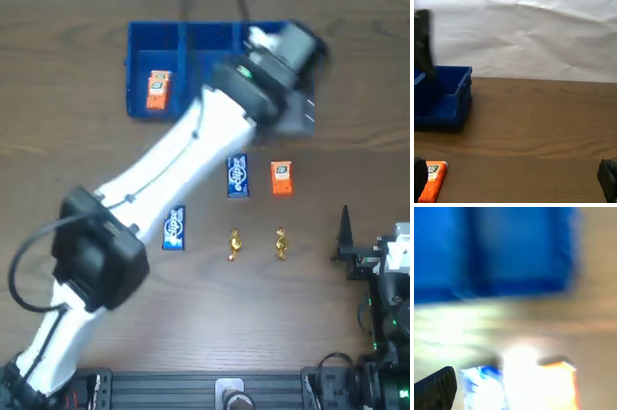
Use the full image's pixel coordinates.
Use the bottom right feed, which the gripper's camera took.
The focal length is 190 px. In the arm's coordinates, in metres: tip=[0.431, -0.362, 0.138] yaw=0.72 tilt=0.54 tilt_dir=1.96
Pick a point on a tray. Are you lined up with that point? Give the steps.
Tray: pixel (469, 255)
Spot straight below the gripper: (517, 342)
Gap right in the image ≈ -0.060 m
Gap up in the image ≈ 0.103 m
Image right, in the arm's axes = (cos(yaw), sin(yaw)) = (cos(0.72), sin(0.72)) = (0.752, 0.659)
Image up, in the arm's axes = (-sin(yaw), cos(yaw)) = (-0.659, 0.752)
Move = gap right × image right + gap up × image up = -0.060 × (0.752, 0.659) + 0.103 × (-0.659, 0.752) = (-0.113, 0.038) m
Target = tip + move = (0.431, -0.362) + (-0.113, 0.038) = (0.318, -0.324) m
Length of the move = √((-0.113)² + 0.038²) = 0.119 m
Lined up (within 0.02 m)? 0.119 ≥ 0.02, so no
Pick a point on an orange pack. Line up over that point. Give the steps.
Orange pack: pixel (556, 386)
Spot straight below the gripper: (517, 342)
Gap right in the image ≈ 0.052 m
Gap up in the image ≈ -0.056 m
Image right, in the arm's axes = (cos(yaw), sin(yaw)) = (cos(0.72), sin(0.72)) = (0.752, 0.659)
Image up, in the arm's axes = (-sin(yaw), cos(yaw)) = (-0.659, 0.752)
Move = gap right × image right + gap up × image up = 0.052 × (0.752, 0.659) + (-0.056) × (-0.659, 0.752) = (0.076, -0.008) m
Target = tip + move = (0.431, -0.362) + (0.076, -0.008) = (0.507, -0.370) m
Length of the move = √(0.076² + (-0.008)²) = 0.076 m
Already lined up (within 0.02 m)? 0.076 ≥ 0.02, so no
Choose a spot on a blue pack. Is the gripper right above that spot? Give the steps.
Blue pack: pixel (483, 388)
Spot straight below the gripper: (517, 342)
Gap right in the image ≈ -0.039 m
Gap up in the image ≈ -0.055 m
Image right, in the arm's axes = (cos(yaw), sin(yaw)) = (cos(0.72), sin(0.72)) = (0.752, 0.659)
Image up, in the arm's axes = (-sin(yaw), cos(yaw)) = (-0.659, 0.752)
Move = gap right × image right + gap up × image up = -0.039 × (0.752, 0.659) + (-0.055) × (-0.659, 0.752) = (0.007, -0.067) m
Target = tip + move = (0.431, -0.362) + (0.007, -0.067) = (0.438, -0.429) m
Length of the move = √(0.007² + (-0.067)²) = 0.067 m
Lined up (within 0.02 m)? 0.067 ≥ 0.02, so no
